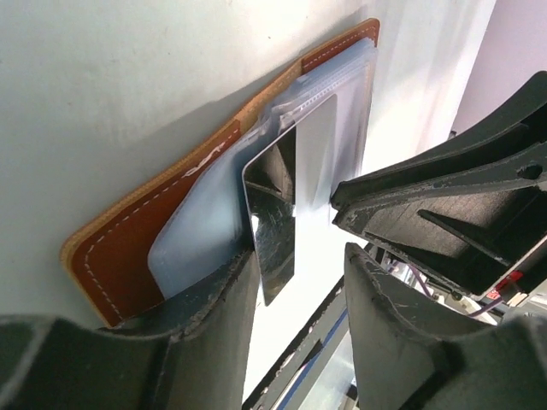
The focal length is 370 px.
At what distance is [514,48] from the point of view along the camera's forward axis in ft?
1.911

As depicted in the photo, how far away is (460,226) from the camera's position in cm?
16.2

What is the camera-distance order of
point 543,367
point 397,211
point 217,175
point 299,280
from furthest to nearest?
point 299,280
point 397,211
point 217,175
point 543,367

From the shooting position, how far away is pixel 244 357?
120mm

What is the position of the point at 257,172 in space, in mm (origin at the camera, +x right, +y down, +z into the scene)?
(-5, -10, 117)

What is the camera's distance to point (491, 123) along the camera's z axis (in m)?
0.172

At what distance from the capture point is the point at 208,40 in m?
0.096

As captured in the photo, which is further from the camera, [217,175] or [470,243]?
[470,243]

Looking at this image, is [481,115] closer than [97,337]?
No

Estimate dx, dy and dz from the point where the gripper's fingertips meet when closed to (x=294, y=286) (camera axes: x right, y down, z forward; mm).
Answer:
(3, 32, 78)

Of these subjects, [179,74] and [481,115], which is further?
[481,115]

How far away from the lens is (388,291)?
91 mm

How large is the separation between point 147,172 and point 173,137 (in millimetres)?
11

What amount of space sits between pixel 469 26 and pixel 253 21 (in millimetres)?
420

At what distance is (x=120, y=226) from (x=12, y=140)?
29 millimetres

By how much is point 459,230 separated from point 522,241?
28 millimetres

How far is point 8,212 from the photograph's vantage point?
7.2 cm

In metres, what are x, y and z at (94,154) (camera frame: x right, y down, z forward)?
(-0.038, -0.011, 0.082)

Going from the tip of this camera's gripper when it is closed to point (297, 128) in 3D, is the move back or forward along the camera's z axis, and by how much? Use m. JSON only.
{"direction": "back", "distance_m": 0.023}

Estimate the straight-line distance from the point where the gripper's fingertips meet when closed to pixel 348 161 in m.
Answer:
0.056

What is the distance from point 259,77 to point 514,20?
65.4cm

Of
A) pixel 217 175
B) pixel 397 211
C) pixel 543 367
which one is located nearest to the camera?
pixel 543 367

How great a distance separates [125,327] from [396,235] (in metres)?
0.126

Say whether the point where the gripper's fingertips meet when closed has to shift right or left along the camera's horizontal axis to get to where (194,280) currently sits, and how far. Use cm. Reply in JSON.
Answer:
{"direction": "left", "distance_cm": 3.4}

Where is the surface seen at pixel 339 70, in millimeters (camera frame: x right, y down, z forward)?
(26, -52, 139)

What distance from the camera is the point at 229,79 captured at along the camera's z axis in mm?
108

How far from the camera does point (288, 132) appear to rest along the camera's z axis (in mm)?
123
